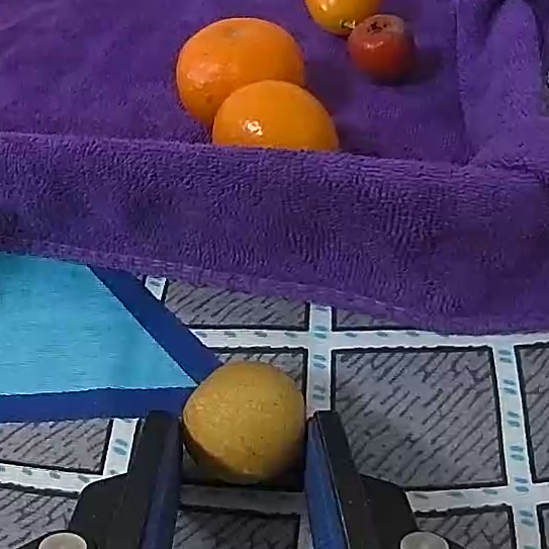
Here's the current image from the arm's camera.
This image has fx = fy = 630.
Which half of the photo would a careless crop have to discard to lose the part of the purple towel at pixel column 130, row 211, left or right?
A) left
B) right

A) left

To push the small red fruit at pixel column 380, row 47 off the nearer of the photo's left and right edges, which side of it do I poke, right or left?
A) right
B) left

B) left

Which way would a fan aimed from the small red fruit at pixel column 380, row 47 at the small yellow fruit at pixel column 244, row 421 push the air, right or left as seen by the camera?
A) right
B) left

B) left

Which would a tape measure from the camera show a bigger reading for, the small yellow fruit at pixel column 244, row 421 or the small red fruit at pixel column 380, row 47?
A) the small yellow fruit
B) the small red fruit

B) the small red fruit

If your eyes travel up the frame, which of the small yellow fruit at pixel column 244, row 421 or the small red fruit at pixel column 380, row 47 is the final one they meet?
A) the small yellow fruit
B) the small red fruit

B) the small red fruit

